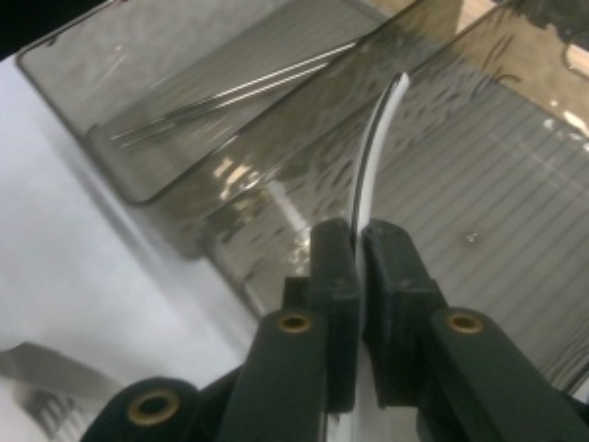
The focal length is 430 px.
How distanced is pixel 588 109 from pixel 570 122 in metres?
0.013

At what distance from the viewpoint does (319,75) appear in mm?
234

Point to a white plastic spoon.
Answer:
(374, 154)

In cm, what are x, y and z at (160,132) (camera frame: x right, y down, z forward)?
(-10.1, -6.6, 32.7)

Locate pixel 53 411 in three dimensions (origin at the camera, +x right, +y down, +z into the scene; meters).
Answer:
(-0.134, 0.107, 0.244)

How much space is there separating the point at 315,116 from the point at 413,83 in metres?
0.059

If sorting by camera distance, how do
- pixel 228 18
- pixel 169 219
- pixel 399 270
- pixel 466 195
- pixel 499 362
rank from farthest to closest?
pixel 228 18 → pixel 466 195 → pixel 169 219 → pixel 399 270 → pixel 499 362

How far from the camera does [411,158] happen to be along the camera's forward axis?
0.949 feet

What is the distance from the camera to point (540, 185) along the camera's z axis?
0.878 ft

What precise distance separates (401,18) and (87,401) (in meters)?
0.285

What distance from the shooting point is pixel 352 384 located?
0.076m

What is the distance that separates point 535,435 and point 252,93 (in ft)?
1.050

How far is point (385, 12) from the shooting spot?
1.178 ft

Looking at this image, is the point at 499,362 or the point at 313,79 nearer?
the point at 499,362

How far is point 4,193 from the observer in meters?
0.321

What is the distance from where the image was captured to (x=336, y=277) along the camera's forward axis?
7.9 cm

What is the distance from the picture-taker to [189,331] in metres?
0.256

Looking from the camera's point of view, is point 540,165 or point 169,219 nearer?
point 169,219
